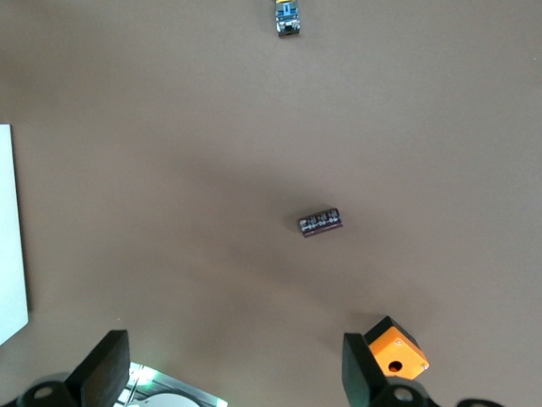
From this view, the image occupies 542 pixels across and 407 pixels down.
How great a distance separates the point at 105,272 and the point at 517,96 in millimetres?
696

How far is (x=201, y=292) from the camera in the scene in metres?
0.621

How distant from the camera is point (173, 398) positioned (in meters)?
0.651

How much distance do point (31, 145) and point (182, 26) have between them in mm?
307

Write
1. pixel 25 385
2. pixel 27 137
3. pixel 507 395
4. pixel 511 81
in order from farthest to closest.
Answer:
pixel 25 385, pixel 507 395, pixel 27 137, pixel 511 81

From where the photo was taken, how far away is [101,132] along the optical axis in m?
0.561

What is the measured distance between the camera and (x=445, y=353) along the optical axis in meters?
0.627

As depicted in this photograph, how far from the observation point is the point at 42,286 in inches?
25.03

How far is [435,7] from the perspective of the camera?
0.495m

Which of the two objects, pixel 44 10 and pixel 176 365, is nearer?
pixel 44 10

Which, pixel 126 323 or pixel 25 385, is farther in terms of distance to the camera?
pixel 25 385

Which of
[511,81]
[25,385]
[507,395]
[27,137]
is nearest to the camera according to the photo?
[511,81]

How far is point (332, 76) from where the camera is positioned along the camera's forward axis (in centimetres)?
52.3

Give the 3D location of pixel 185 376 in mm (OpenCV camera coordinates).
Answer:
(-160, 321, 668)

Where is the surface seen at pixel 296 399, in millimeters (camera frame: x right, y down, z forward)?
(47, 363, 667)

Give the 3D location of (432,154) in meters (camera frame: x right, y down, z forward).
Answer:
(0.238, -0.073, 0.544)

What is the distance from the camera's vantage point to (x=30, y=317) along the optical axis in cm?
65.3

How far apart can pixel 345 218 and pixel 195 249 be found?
249 millimetres

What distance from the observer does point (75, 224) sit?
602 mm

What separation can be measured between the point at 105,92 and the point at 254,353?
0.500m

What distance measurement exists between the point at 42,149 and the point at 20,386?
48.0 centimetres

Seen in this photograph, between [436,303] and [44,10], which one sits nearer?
[44,10]

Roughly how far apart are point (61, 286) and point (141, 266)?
15.8cm
